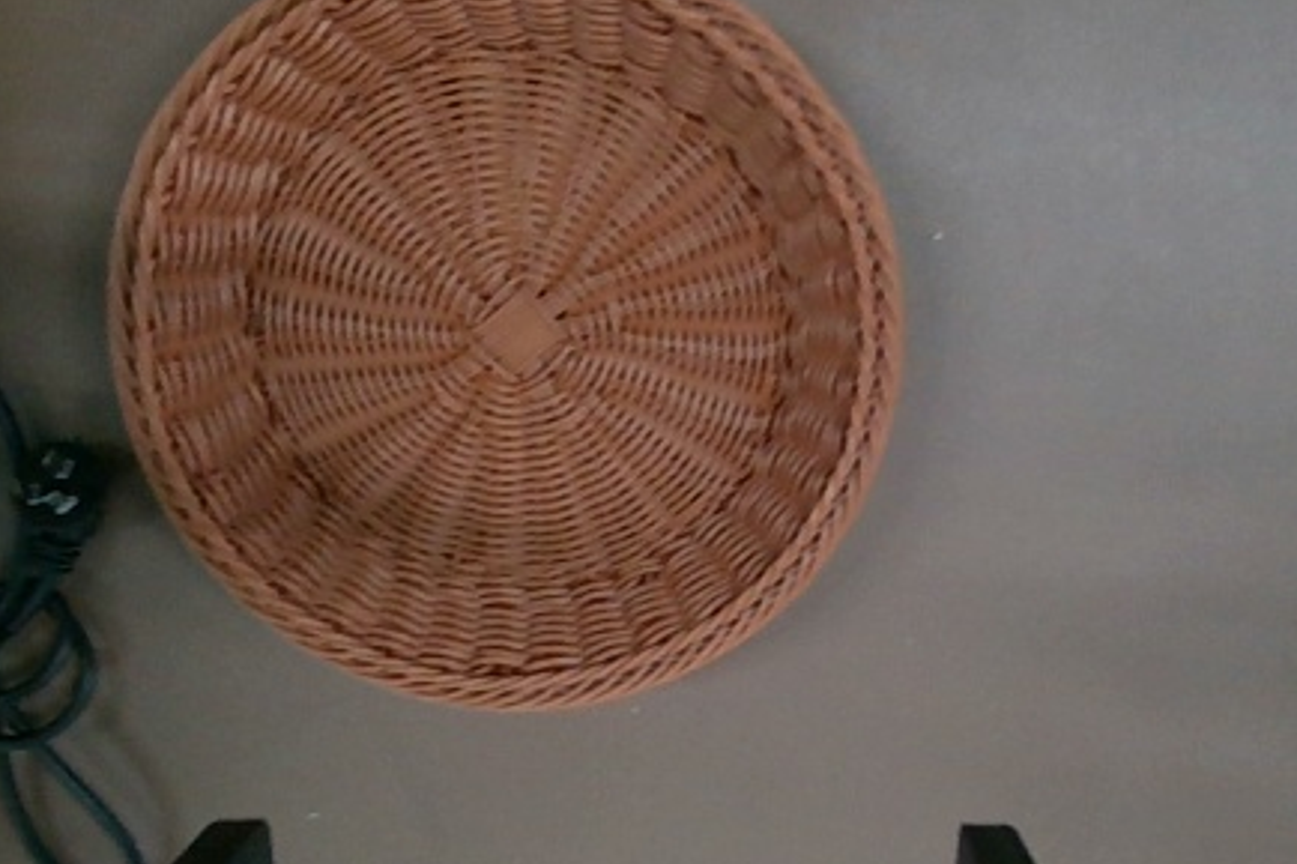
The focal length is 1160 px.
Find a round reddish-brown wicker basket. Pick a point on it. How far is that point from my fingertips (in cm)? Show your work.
Where the fingertips would meet: pixel (624, 841), depth ≈ 16.3 cm
Round reddish-brown wicker basket: pixel (506, 297), depth ≈ 46.7 cm
Ahead = object depth - fingertip depth = 46.7 - 16.3 = 30.4 cm
Right of the fingertips ≈ -7.0 cm
Down from the fingertips ≈ -12.2 cm
Distance = sqrt(ahead^2 + right^2 + down^2) = sqrt(30.4^2 + (-7.0)^2 + (-12.2)^2) = 33.5 cm
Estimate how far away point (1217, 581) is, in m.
0.528
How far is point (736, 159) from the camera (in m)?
0.455
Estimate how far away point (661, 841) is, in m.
0.549
